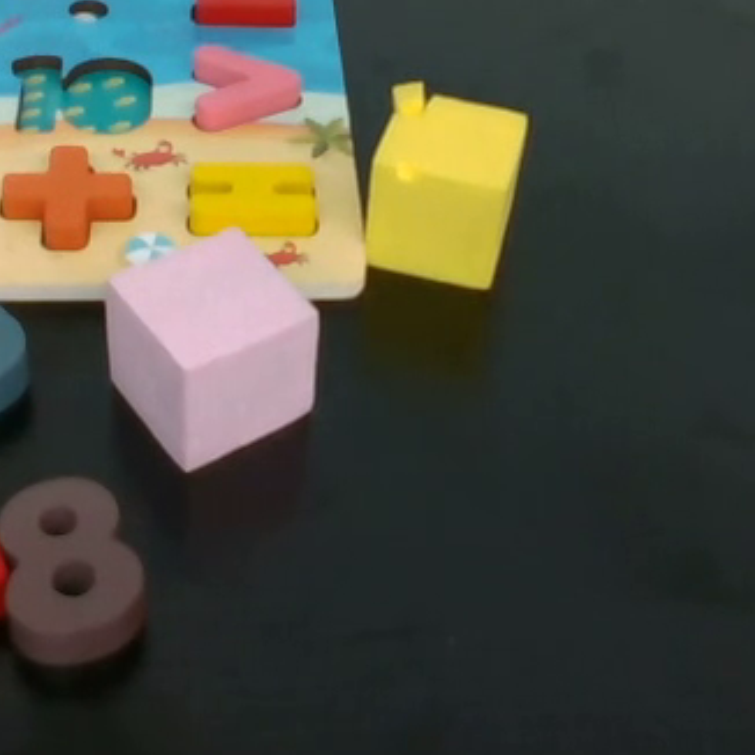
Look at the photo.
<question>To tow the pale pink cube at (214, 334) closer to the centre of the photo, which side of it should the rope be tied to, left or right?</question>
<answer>Right.</answer>
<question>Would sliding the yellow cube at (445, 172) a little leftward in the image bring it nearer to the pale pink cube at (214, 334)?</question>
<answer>Yes.</answer>
